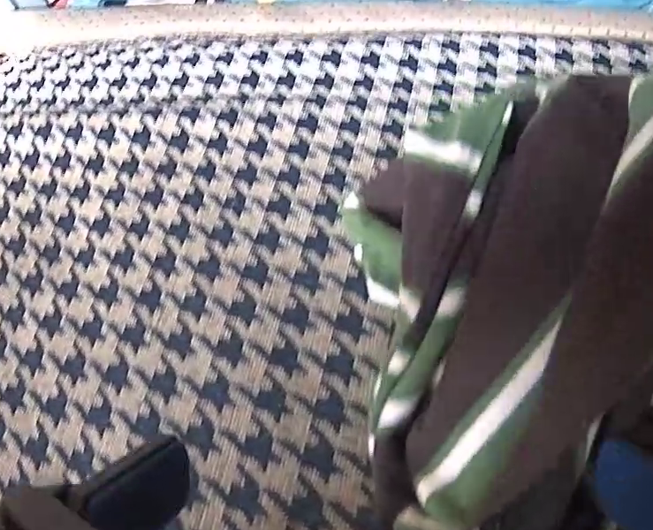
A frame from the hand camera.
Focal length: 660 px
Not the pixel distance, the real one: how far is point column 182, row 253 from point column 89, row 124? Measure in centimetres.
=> 13.5 cm
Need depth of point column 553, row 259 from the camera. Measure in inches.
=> 7.0 in
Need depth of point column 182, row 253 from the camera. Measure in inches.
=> 12.8 in
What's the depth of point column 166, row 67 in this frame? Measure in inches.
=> 17.3 in
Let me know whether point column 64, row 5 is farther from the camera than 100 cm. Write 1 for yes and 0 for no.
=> 0
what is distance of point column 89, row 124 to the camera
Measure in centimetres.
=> 39.5 cm
